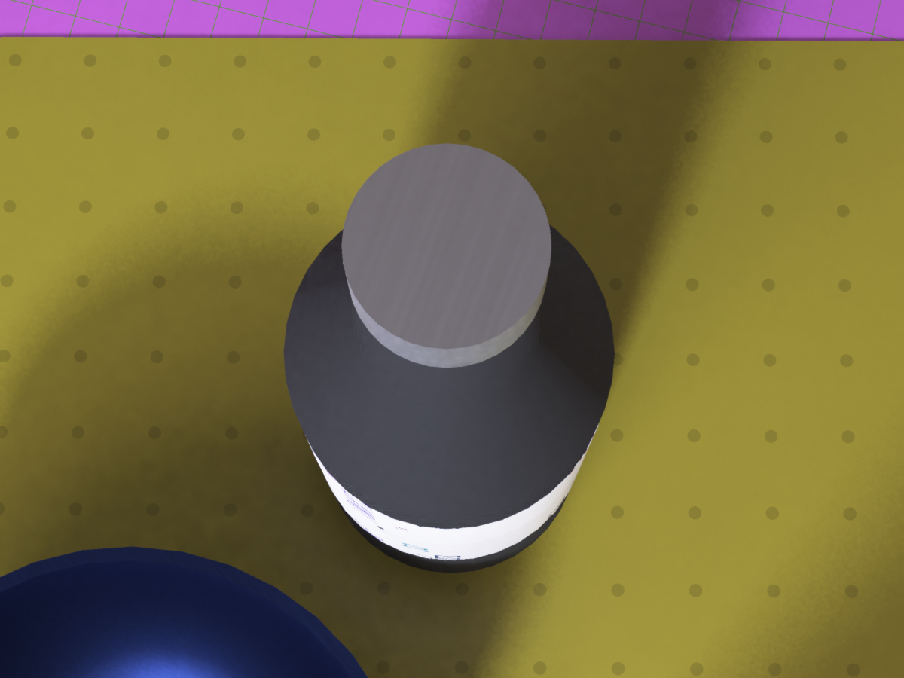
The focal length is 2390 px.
[request] Is the bottle seen at 449,361 nearer the camera than pixel 712,330, or is it the reverse?
[reply] the bottle seen at 449,361
[request] Along the viewing direction, how far away is pixel 338,666, in cm? A rough figure will do.
[reply] around 52cm
[request] What is the depth value of pixel 882,38, in cm? A rough figure will do.
[reply] around 59cm
[request] what's the real distance the bottle seen at 449,361 to pixel 121,670
Measure in cm. A rough figure will do.
[reply] around 23cm
[request] More than 90cm between the camera and pixel 255,68? (yes/no)
[reply] no
[request] Which object, pixel 508,203 or pixel 121,670, has more distance to the camera?
[reply] pixel 121,670
